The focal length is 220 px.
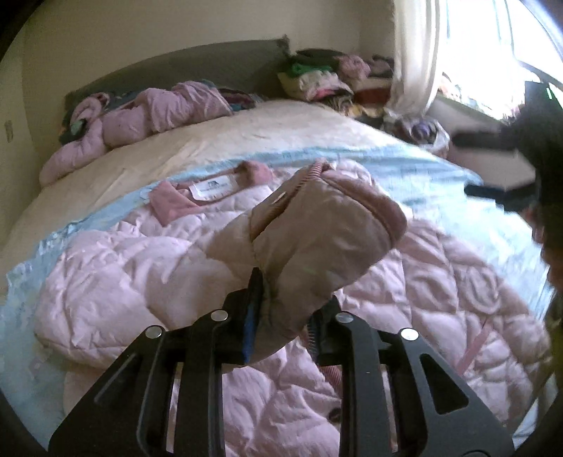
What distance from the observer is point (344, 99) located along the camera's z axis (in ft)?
4.536

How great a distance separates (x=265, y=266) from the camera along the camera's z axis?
0.360 feet

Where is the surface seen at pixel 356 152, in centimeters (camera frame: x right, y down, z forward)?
(20.8, -19.9, 55.7)

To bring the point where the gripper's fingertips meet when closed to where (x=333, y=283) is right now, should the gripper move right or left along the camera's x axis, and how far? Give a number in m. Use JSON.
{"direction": "right", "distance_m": 0.021}

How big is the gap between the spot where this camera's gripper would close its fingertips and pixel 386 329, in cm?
11.6

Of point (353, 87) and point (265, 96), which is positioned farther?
point (265, 96)

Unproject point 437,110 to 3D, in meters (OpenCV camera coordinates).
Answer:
(1.289, -0.937, 1.261)

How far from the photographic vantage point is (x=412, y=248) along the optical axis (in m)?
0.242

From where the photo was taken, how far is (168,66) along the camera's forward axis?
4.110 feet

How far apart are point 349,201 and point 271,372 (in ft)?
0.473

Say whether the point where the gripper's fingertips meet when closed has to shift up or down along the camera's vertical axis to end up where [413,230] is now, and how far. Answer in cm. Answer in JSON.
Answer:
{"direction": "up", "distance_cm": 2.6}

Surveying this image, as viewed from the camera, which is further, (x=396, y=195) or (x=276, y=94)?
(x=276, y=94)

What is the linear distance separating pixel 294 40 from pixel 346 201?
236.9cm

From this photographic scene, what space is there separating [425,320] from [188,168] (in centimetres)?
59.1

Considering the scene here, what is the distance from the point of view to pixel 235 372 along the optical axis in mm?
142

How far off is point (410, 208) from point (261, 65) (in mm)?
1824

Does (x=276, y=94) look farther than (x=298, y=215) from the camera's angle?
Yes

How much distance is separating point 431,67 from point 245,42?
1565 mm

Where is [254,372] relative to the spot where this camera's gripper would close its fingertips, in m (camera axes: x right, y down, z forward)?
(-0.022, 0.084, 0.013)

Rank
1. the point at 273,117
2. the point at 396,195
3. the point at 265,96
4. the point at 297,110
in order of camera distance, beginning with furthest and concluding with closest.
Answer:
the point at 265,96 > the point at 297,110 > the point at 273,117 > the point at 396,195

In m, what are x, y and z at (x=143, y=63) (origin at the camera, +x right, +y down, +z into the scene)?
(-1.158, -1.347, 1.161)

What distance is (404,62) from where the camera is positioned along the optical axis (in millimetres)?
1172

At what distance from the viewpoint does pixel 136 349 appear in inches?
2.07

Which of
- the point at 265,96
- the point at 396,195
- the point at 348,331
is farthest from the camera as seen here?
the point at 265,96

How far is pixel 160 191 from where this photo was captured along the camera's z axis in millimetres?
338

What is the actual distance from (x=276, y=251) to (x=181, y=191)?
31.6cm

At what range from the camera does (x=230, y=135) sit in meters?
0.786
